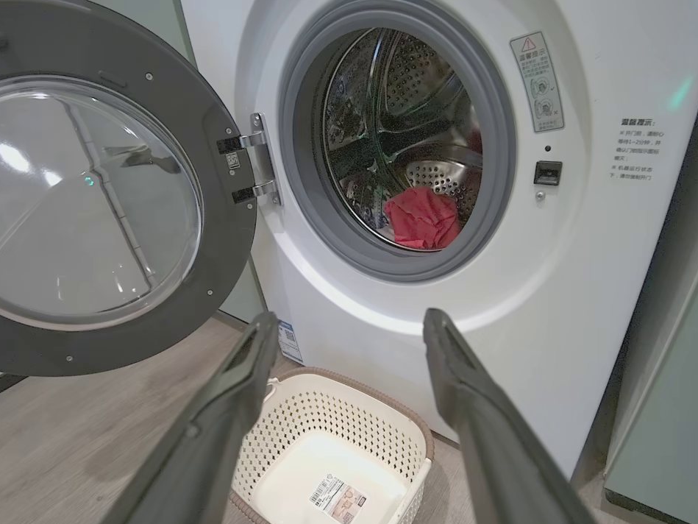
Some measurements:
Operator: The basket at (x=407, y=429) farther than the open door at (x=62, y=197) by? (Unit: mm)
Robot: 124
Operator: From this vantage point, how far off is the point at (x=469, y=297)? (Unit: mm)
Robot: 458
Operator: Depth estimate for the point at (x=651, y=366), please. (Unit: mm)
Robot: 360
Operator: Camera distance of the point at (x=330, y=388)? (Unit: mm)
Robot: 609
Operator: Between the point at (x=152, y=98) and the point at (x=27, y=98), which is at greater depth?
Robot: point at (x=152, y=98)
